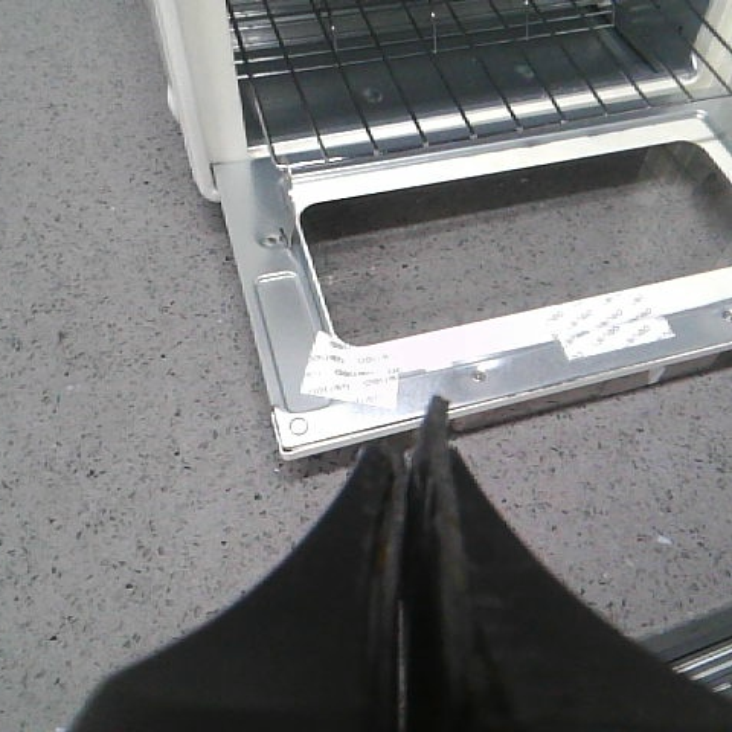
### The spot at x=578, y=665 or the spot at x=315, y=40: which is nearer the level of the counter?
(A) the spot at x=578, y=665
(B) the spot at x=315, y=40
(B) the spot at x=315, y=40

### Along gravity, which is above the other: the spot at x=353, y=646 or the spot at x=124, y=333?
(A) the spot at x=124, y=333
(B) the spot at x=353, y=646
(B) the spot at x=353, y=646

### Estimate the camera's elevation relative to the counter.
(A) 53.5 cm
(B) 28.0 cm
(B) 28.0 cm

